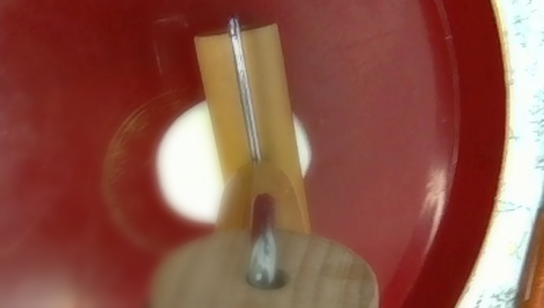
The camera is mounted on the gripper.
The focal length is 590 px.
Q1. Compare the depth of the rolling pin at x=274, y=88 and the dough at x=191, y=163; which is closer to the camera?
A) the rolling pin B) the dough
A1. A) the rolling pin

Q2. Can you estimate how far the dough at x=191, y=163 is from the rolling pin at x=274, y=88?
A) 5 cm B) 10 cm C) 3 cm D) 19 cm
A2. A) 5 cm

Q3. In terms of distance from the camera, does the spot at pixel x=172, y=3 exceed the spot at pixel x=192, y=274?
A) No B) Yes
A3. B) Yes

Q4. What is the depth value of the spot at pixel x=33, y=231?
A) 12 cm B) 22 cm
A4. B) 22 cm

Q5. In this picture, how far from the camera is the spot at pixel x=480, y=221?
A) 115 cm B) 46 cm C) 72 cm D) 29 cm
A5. D) 29 cm

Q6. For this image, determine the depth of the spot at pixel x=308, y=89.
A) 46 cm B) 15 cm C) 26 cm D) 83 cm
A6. C) 26 cm

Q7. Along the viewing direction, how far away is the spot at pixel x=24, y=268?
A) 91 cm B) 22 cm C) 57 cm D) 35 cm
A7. B) 22 cm

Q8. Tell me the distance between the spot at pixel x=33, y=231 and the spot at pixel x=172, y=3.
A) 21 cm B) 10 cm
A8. B) 10 cm

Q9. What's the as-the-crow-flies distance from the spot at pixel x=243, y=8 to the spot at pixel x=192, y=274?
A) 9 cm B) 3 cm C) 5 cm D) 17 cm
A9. D) 17 cm

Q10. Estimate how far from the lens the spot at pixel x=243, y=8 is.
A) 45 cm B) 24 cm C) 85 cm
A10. B) 24 cm

